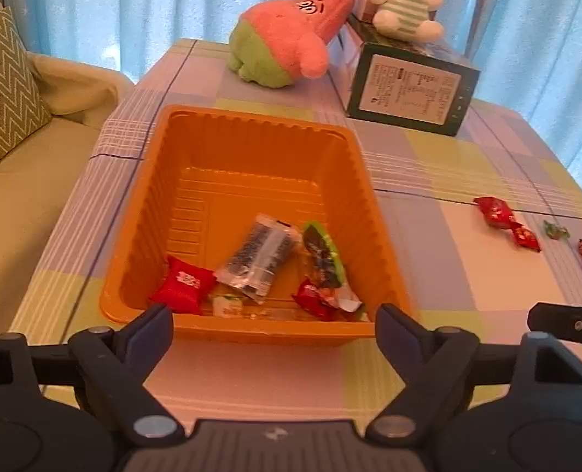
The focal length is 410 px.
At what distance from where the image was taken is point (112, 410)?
64 millimetres

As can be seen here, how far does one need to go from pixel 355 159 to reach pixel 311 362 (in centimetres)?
21.4

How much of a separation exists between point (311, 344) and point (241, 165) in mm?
231

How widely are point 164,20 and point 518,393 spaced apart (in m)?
1.145

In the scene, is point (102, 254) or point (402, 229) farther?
point (402, 229)

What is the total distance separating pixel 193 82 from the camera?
610 millimetres

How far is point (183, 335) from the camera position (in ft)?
0.917

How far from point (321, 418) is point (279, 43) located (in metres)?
0.528

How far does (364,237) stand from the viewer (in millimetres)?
360

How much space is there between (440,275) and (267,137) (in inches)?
9.50

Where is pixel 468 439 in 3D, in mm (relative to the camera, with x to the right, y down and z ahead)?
(29, 33, 56)

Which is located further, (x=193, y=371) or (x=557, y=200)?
(x=557, y=200)

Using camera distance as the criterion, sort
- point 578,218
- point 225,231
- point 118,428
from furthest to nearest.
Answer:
point 578,218
point 225,231
point 118,428

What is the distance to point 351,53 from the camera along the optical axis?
601 millimetres

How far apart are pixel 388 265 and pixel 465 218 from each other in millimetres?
235

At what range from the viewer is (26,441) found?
50 millimetres

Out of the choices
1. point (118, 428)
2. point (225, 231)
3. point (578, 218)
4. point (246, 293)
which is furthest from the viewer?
point (578, 218)

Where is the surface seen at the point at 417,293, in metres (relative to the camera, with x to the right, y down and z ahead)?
(0.125, 0.058, 0.389)

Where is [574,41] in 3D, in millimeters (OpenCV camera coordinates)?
(696, -456, 729)

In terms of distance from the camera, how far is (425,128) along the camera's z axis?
2.093 ft

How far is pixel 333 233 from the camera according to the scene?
0.416 meters

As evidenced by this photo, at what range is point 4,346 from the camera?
0.253ft
